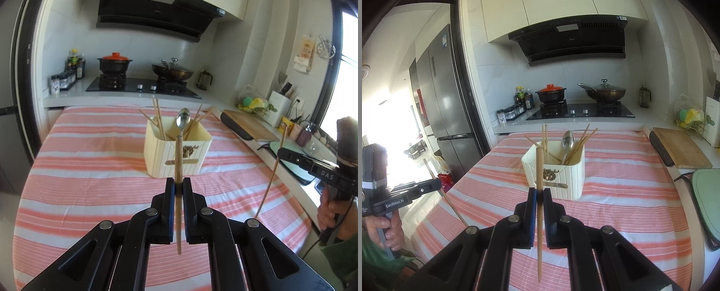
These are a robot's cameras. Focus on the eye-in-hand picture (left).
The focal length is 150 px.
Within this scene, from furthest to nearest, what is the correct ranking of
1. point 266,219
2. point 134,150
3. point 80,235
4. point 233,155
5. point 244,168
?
point 233,155, point 244,168, point 134,150, point 266,219, point 80,235

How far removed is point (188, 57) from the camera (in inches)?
48.20

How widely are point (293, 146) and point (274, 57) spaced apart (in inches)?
26.56

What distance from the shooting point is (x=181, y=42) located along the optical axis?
43.99 inches

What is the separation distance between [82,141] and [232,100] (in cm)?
104.5

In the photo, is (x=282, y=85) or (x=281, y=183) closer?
(x=281, y=183)

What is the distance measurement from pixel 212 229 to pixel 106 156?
1.374ft

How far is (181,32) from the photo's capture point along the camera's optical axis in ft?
3.23

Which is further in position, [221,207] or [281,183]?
[281,183]

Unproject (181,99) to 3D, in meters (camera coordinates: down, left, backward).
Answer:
(-0.271, -0.013, -0.864)

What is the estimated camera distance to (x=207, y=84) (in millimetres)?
1300

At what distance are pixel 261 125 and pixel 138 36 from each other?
3.806 feet

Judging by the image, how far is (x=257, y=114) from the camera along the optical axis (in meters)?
1.00

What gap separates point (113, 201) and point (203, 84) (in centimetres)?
128.9

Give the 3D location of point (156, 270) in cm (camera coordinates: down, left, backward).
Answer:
(22.9, 3.9, -20.0)

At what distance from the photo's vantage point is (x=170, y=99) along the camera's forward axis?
0.82 metres

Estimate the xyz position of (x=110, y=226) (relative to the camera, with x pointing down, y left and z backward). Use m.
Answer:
(0.041, 0.034, -0.062)

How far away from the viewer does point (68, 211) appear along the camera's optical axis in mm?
238

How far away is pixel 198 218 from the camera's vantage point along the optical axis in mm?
77

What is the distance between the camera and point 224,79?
1.11 meters

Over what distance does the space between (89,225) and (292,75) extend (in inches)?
55.97

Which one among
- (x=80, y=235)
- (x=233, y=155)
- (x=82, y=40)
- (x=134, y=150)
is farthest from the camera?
(x=82, y=40)

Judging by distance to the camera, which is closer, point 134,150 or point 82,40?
point 134,150
